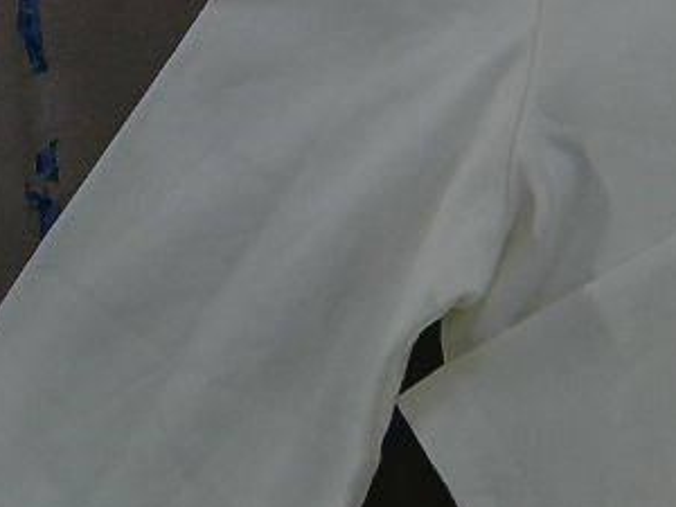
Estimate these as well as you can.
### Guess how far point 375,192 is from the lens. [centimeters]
Approx. 31.7 cm.

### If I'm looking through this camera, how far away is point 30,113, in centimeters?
Approx. 37.0 cm.

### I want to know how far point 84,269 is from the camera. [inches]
Approx. 13.8 in.

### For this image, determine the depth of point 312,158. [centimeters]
Approx. 32.6 cm.

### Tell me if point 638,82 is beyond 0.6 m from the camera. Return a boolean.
False

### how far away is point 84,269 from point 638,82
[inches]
Approx. 7.3 in.

